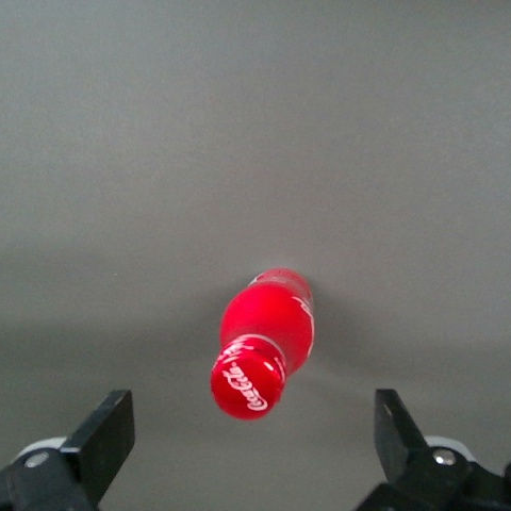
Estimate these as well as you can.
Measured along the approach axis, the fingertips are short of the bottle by 35 millimeters.
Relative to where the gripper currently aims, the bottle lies 6 millimeters right and 18 millimeters up.
